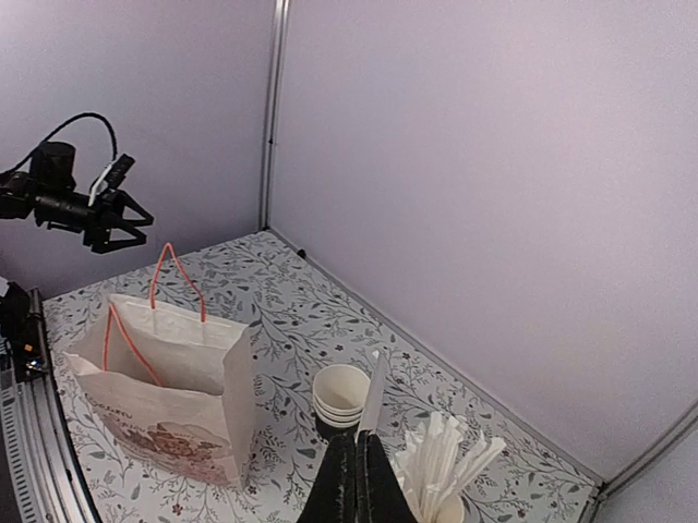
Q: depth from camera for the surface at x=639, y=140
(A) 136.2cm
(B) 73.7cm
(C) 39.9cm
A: (C) 39.9cm
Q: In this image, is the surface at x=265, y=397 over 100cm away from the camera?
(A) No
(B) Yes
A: (A) No
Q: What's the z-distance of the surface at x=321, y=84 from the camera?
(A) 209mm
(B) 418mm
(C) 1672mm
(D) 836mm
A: (D) 836mm
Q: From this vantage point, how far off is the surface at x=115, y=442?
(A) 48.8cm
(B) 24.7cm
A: (A) 48.8cm
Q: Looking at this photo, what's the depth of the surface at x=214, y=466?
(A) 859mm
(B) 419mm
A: (B) 419mm
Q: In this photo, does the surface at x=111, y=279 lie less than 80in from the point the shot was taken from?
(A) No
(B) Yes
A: (B) Yes
